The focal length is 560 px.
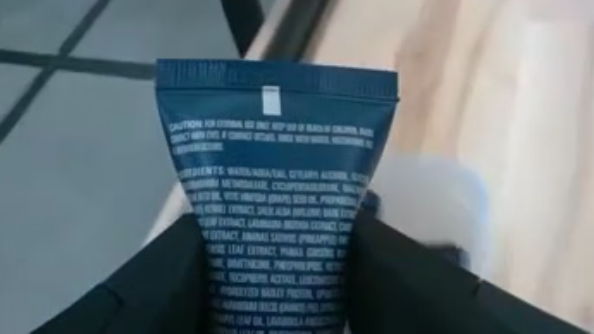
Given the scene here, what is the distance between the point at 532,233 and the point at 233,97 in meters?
0.233

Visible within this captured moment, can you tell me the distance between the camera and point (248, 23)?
46.4cm

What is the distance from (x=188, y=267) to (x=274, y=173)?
0.93 inches

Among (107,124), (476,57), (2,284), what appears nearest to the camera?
(476,57)

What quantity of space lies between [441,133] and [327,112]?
0.817 feet

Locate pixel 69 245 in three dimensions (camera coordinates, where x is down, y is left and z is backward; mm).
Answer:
(199, 575, -1364)

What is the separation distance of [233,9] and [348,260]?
1.297ft

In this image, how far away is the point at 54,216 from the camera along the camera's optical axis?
56.46 inches

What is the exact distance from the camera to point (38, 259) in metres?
1.357

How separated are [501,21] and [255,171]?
1.082 feet

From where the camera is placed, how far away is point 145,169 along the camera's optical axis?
1469 mm

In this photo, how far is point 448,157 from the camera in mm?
324

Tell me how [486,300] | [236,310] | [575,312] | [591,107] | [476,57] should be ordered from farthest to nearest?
[476,57] > [591,107] > [575,312] > [236,310] > [486,300]

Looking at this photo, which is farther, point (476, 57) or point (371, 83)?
point (476, 57)

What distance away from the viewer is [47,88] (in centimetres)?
177.5

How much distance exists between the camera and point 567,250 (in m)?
0.280

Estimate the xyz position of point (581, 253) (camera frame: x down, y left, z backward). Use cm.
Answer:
(3.9, -12.9, -27.8)

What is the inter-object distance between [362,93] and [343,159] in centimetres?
1.2

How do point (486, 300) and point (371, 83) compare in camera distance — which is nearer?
point (486, 300)

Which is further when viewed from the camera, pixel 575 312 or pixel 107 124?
pixel 107 124

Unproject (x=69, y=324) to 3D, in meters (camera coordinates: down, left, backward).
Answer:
(0.018, 0.026, -0.062)

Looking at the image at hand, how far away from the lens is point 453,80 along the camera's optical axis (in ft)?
1.173

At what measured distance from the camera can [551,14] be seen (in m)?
0.373
